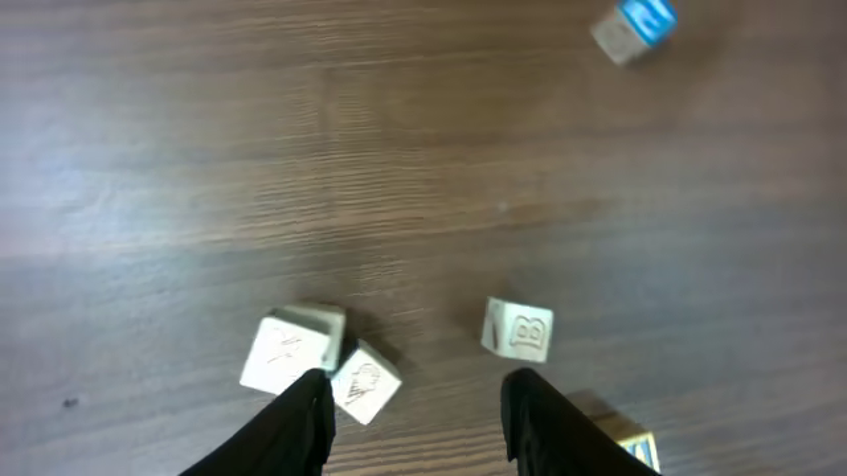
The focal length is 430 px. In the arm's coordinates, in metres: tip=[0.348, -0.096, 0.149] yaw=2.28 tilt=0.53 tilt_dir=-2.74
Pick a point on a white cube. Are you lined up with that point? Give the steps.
White cube: at (519, 324)
Spot straight below the gripper: (374, 308)
Error right in the image ≈ 0.079 m
Error up in the image ≈ -0.007 m
Image right, in the arm's axes = (cos(yaw), sin(yaw)) = (cos(2.28), sin(2.28)) = (-0.651, 0.759)
Image up, in the arm's axes = (-sin(yaw), cos(yaw)) = (-0.759, -0.651)
Move = error right × image right + error up × image up = 0.079 × (-0.651, 0.759) + (-0.007) × (-0.759, -0.651) = (-0.046, 0.065) m
New position = tip + move = (0.348, -0.096) + (-0.046, 0.065) = (0.302, -0.031) m
Distance to move = √((-0.046)² + 0.065²) = 0.080 m
Lined up (within 0.02 m)? 0.080 ≥ 0.02, so no
